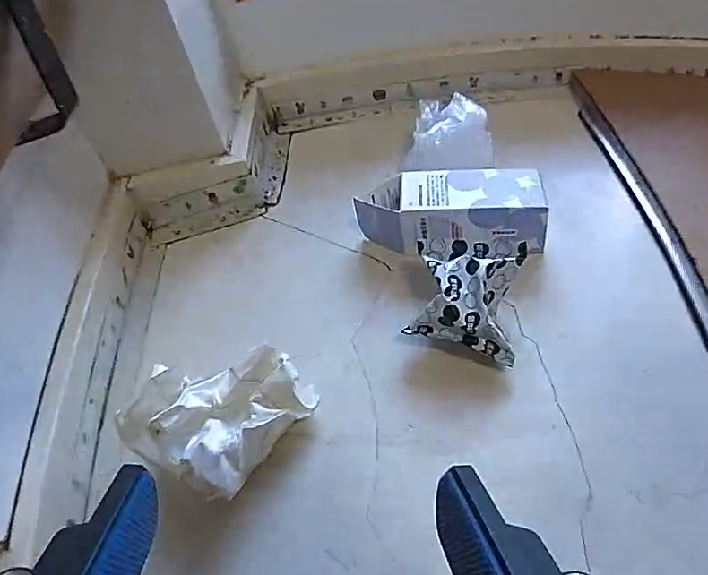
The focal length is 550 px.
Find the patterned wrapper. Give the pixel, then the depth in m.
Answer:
(467,304), 0.267 m

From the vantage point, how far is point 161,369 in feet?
0.822

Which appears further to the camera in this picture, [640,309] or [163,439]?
[640,309]

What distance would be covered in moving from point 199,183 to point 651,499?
33.3 cm

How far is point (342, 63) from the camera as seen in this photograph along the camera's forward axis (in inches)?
16.66

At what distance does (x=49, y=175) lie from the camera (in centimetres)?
28.9

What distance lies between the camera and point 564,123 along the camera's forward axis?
0.399 meters

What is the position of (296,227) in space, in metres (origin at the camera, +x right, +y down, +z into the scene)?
(-0.038, -0.040, 0.363)

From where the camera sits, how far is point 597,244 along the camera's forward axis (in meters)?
0.315

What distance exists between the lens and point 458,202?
304 mm

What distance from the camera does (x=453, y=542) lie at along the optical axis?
10.1cm

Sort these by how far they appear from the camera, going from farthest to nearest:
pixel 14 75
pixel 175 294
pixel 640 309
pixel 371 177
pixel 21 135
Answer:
pixel 371 177 → pixel 175 294 → pixel 640 309 → pixel 21 135 → pixel 14 75

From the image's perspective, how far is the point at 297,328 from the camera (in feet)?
1.013

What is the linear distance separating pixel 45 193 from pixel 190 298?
4.43 inches

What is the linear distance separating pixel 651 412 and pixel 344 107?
1.079 feet

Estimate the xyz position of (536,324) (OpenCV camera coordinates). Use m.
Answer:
(0.099, 0.019, 0.286)

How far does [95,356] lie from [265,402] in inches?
4.73

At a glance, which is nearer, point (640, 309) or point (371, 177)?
point (640, 309)
